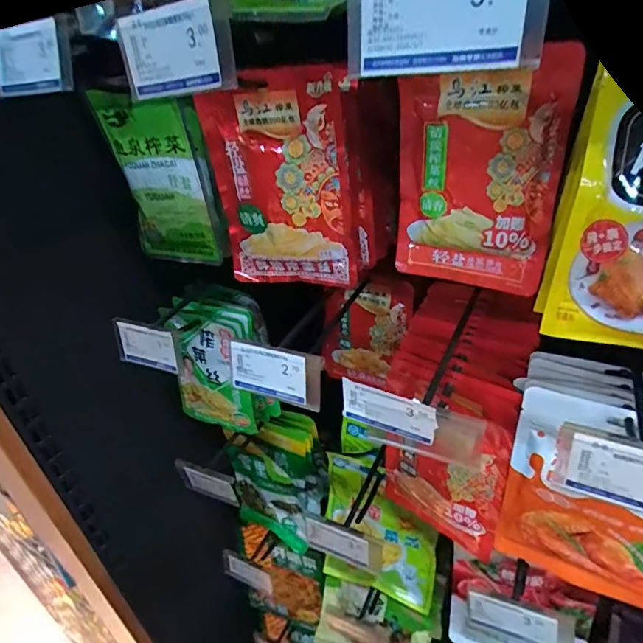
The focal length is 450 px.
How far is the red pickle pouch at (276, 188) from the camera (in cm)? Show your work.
Edge pixels: (275, 67), (275, 283)
Real size ≈ 16.7 cm
Apparent size = 283 - 67 = 216 px
Depth = focal length × real size / apparent size = 450 × 16.7 / 216 = 34.8 cm
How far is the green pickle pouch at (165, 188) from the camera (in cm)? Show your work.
Edge pixels: (126, 94), (188, 263)
Real size ≈ 16.0 cm
Apparent size = √((188 - 126)² + (263 - 94)²) = 180 px
Depth = focal length × real size / apparent size = 450 × 16.0 / 180 = 40.0 cm
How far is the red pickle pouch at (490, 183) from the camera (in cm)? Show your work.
Edge pixels: (490, 71), (490, 289)
Real size ≈ 15.7 cm
Apparent size = 289 - 71 = 218 px
Depth = focal length × real size / apparent size = 450 × 15.7 / 218 = 32.4 cm
